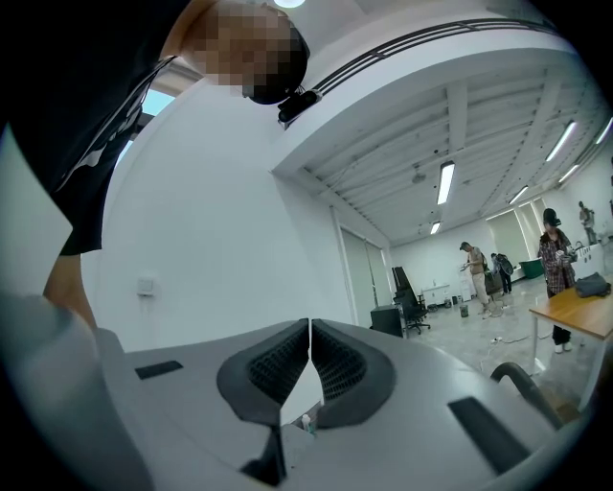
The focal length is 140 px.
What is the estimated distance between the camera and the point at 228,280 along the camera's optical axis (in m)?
0.772

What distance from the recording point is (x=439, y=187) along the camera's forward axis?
1.690 metres

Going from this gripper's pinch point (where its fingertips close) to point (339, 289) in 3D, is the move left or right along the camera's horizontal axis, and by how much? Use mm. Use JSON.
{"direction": "right", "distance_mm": 352}

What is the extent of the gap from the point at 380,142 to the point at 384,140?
0.163ft

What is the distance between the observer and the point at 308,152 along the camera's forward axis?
3.888 feet

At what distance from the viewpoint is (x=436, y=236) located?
13.101 ft

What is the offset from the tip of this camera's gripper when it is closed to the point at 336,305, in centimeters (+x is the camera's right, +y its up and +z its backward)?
(29.6, -57.9, -142.4)

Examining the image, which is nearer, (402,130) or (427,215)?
(402,130)

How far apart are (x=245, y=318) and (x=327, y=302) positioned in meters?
0.859

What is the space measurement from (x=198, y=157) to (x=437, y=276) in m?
5.903

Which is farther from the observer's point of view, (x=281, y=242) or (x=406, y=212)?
(x=406, y=212)

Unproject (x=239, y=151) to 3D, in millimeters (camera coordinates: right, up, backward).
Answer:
(-646, 883, -1092)

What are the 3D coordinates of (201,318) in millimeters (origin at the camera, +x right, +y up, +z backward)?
(-561, -361, -593)

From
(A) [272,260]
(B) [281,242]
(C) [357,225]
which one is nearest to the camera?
(A) [272,260]

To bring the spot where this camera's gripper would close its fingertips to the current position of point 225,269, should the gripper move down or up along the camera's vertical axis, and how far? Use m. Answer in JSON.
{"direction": "down", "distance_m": 0.073}

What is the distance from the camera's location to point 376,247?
440.6 cm

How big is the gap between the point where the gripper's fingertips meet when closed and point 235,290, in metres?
0.833

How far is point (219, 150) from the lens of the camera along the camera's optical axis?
0.933 m

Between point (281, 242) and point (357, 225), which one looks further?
point (357, 225)

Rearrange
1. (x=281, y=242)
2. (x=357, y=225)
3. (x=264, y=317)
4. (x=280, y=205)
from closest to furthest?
(x=264, y=317) < (x=281, y=242) < (x=280, y=205) < (x=357, y=225)

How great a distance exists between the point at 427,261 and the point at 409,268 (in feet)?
2.198

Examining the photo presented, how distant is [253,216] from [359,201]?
2074 millimetres

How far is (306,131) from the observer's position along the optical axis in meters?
1.068

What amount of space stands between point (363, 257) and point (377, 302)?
3.814 feet

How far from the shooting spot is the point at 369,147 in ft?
4.592

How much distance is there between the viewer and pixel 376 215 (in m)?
3.047

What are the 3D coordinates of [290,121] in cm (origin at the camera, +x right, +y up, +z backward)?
(-27.3, 173.4, -157.5)
